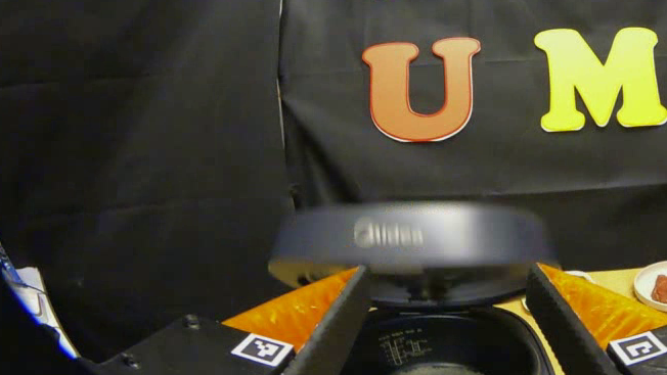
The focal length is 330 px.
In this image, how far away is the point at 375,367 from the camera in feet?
1.025

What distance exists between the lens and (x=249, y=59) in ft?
2.681

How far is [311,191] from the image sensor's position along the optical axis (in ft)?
3.119

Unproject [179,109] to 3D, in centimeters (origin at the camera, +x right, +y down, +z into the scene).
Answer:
(-39.3, -18.0, 71.7)

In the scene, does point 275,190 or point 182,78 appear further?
point 275,190

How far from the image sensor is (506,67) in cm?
63.9

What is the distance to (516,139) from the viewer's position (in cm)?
66.6

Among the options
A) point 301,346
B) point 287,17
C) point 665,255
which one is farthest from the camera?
point 287,17

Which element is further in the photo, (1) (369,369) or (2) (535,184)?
(2) (535,184)

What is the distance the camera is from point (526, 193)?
67.8 cm

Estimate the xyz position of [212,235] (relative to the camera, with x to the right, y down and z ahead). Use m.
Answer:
(-0.325, 0.149, 0.805)

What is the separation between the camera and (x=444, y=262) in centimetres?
15.5

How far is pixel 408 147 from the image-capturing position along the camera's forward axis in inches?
30.95

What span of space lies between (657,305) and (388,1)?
3.316 feet

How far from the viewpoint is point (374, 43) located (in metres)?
0.775

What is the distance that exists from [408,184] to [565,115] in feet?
1.421

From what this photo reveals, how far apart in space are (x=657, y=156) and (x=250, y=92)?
3.496 ft

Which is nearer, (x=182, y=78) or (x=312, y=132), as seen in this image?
(x=182, y=78)

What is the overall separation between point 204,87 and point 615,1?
1067 mm

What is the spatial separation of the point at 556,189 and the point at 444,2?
0.617 m

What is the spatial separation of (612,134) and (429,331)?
2.166 feet

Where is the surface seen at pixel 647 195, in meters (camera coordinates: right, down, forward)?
(0.725, 0.067, 0.514)

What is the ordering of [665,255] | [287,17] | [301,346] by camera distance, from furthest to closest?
[287,17], [665,255], [301,346]
